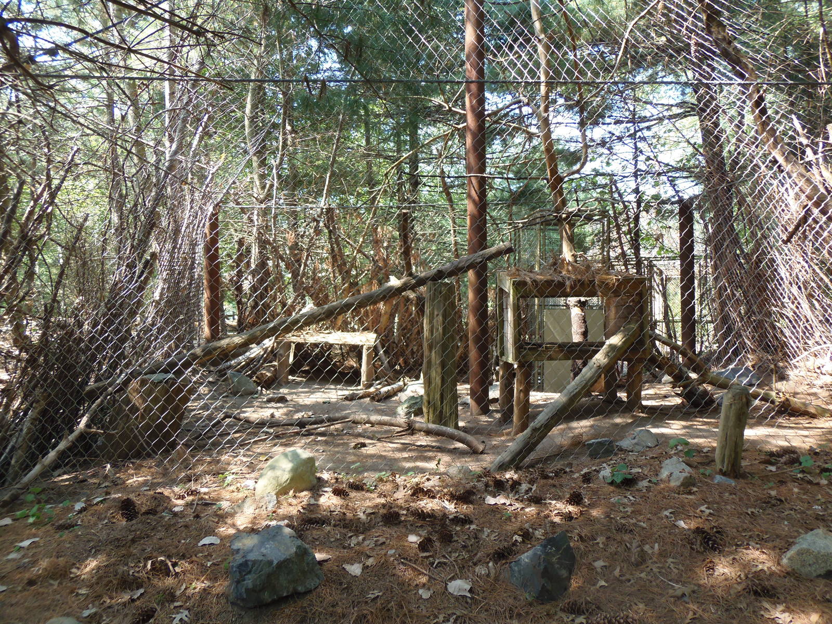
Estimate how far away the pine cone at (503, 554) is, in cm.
199.3
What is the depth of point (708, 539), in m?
2.11
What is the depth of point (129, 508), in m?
2.21
